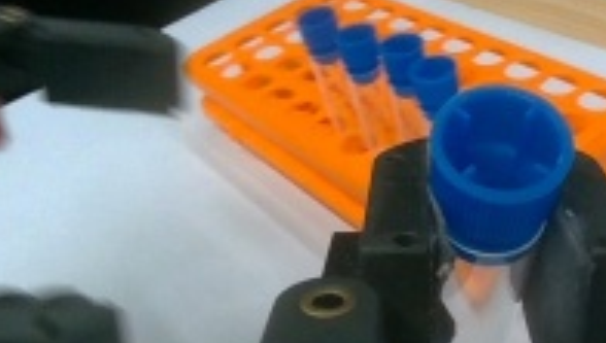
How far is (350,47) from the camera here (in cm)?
24.8

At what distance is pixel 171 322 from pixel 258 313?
4.1 centimetres

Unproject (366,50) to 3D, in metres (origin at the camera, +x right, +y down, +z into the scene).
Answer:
(0.024, -0.044, 0.247)

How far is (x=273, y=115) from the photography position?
347mm

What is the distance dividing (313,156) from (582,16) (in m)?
0.273

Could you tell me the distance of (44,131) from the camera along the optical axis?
19.25 inches

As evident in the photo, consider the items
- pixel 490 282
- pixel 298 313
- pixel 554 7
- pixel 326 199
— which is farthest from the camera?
pixel 554 7

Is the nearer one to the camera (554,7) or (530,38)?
(530,38)

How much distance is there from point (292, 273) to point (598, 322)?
25.7 cm

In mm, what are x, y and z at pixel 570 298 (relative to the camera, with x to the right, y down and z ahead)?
(32, 15, 76)

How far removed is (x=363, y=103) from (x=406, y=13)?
148 millimetres

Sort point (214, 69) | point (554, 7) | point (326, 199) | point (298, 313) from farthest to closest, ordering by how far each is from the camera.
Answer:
point (554, 7) → point (214, 69) → point (326, 199) → point (298, 313)

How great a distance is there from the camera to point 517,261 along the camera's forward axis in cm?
8.7

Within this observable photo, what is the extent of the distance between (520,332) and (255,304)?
0.397 feet

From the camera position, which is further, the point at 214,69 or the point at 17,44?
the point at 214,69

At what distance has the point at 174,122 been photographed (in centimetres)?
45.9

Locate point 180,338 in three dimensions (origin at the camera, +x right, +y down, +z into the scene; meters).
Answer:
(-0.052, 0.074, 0.312)

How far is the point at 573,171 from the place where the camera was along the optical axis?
0.091 meters

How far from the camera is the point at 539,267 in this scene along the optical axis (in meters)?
0.088

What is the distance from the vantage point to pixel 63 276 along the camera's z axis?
0.367 meters

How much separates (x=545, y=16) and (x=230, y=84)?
254 millimetres

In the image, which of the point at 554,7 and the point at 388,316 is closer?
the point at 388,316

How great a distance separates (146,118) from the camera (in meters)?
0.469
